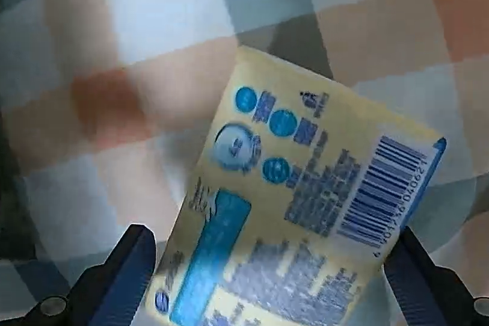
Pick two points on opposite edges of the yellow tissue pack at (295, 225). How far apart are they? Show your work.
True span ≈ 5.9 cm
Edges: (191, 182), (384, 262)
Apparent span = sqrt((384 - 191)^2 + (262 - 182)^2) = 209 px
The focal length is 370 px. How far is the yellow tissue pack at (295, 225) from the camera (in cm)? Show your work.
Distance = focal length * true span / apparent span = 370 * 5.9 / 209 = 10.4 cm
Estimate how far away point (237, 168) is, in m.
0.101
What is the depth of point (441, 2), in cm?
12.2
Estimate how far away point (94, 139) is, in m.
0.141
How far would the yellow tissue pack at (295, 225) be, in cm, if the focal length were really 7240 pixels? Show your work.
Distance = focal length * true span / apparent span = 7240 * 5.9 / 209 = 204.4 cm
